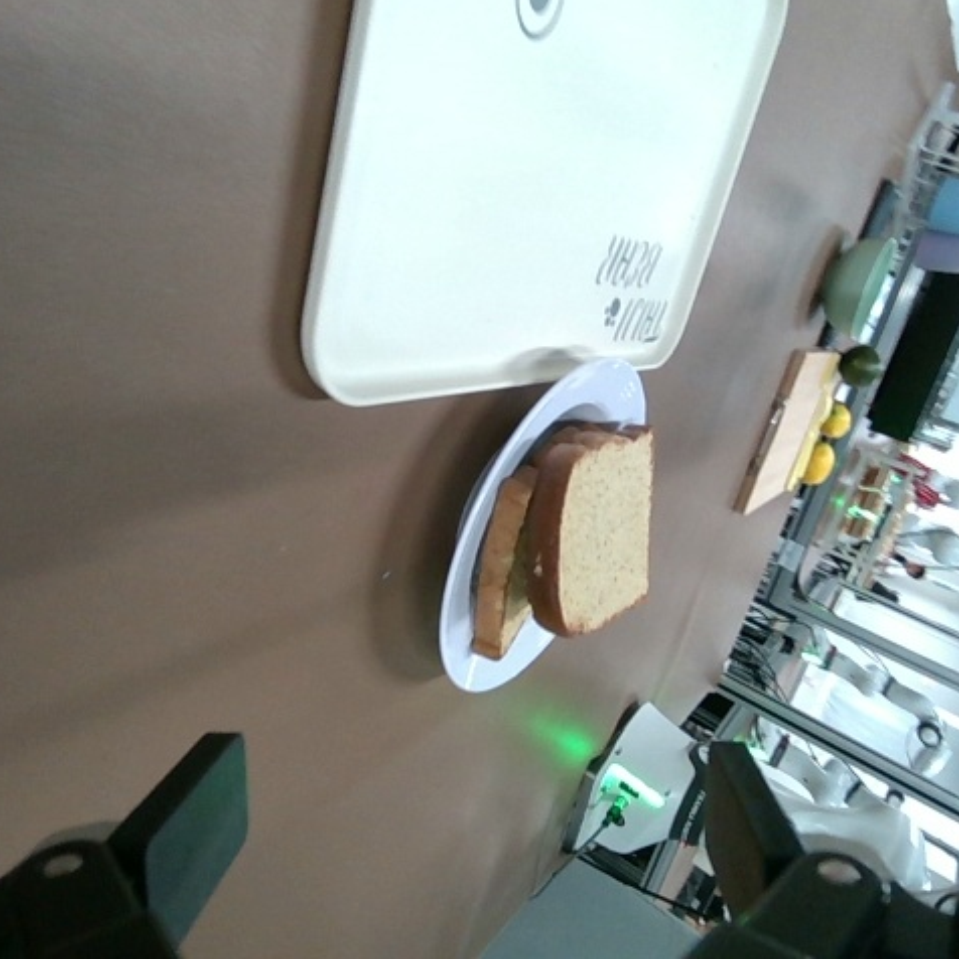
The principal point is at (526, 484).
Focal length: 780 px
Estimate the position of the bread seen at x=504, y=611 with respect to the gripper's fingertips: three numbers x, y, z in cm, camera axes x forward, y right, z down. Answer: (26.4, -0.1, 0.7)
